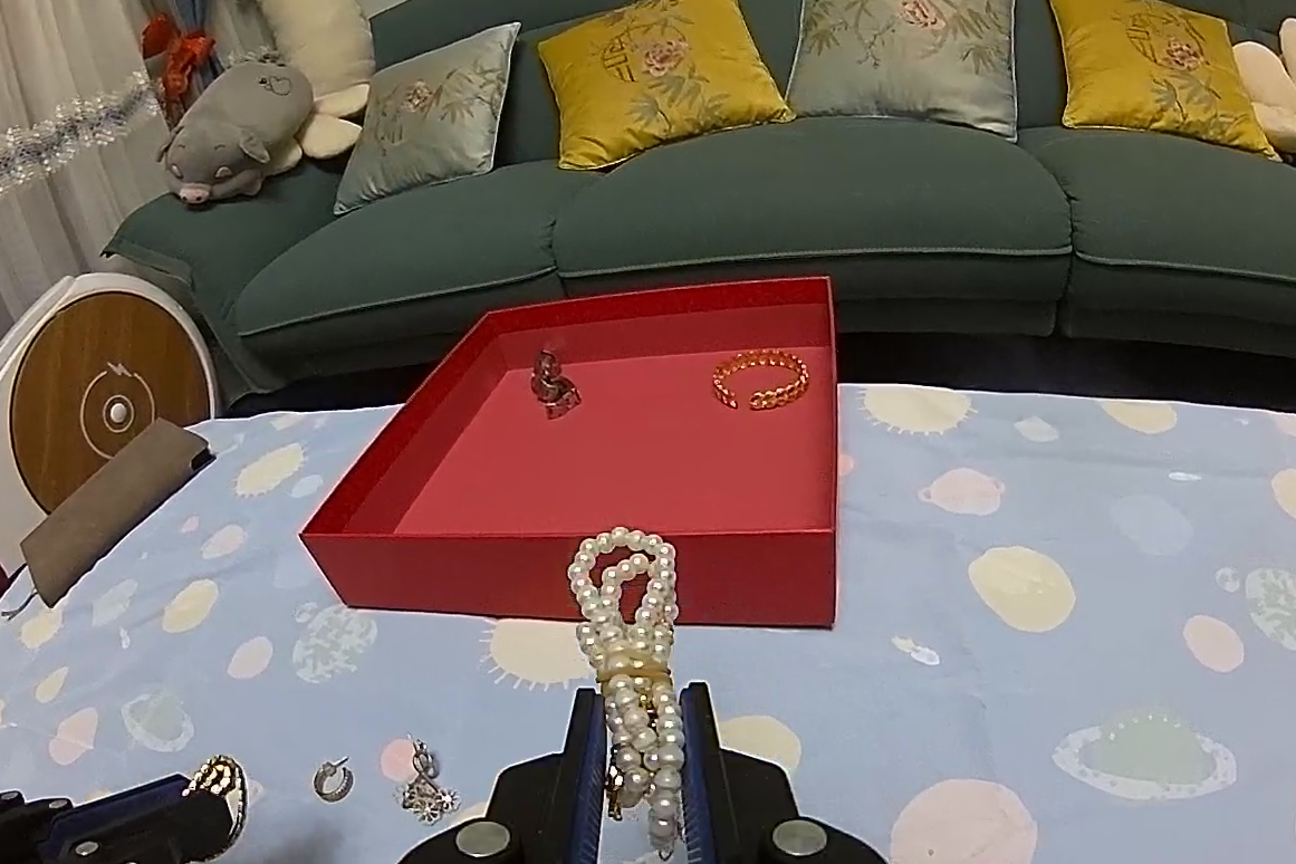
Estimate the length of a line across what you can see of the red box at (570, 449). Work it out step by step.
Actual size ≈ 24.7 cm
Edge pixels: (368, 447), (836, 452)
Size in the image = sqrt((836 - 368)^2 + (452 - 447)^2) = 468 px
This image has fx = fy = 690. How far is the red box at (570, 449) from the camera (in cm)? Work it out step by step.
Distance = focal length * actual size / size in the image = 690 * 24.7 / 468 = 36.4 cm
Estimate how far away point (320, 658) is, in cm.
30.3
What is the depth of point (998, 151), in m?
0.764
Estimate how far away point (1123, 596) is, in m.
0.229
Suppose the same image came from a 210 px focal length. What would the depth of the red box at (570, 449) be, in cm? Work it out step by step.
Distance = focal length * actual size / size in the image = 210 * 24.7 / 468 = 11.1 cm
